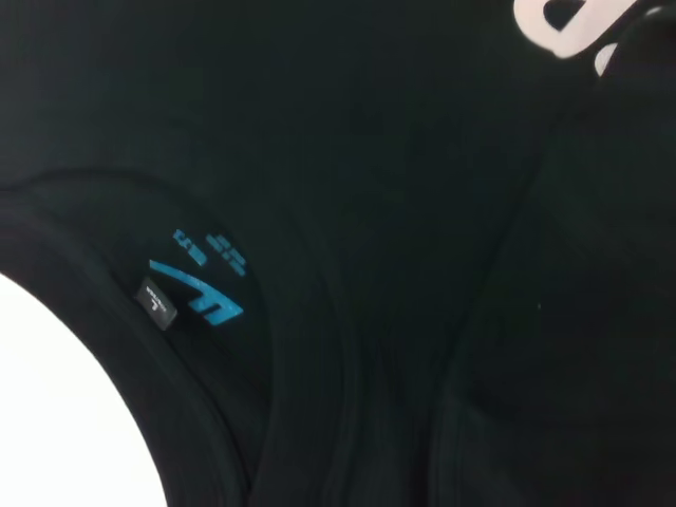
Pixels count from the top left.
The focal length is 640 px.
Operator: Is the camera more than 4.3 inches away from the label at (x=202, y=286)?
(A) Yes (B) No
Robot: A
Operator: Tell me the distance between the camera and the spot at (x=44, y=145).
(A) 9.5 inches (B) 43.3 inches (C) 20.3 inches (D) 4.5 inches
Robot: A
Operator: How far is the spot at (x=361, y=321) from me, looking through this camera?
(A) 8.6 inches (B) 5.3 inches
Robot: A
